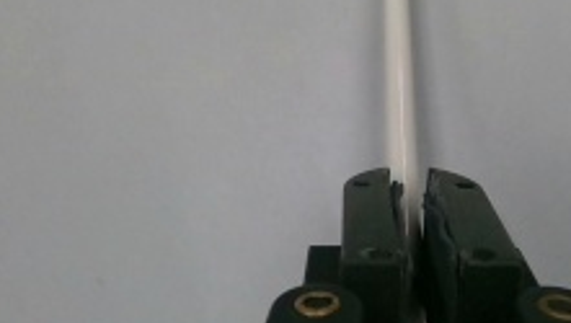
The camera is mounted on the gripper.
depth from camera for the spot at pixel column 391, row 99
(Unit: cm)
13.4 cm
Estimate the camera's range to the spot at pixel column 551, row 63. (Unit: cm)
13.2 cm
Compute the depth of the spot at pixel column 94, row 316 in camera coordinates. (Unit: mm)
123 mm
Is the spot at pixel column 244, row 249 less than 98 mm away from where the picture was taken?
nope
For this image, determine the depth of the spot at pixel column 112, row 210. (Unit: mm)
132 mm
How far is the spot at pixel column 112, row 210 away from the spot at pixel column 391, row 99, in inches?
2.7 in
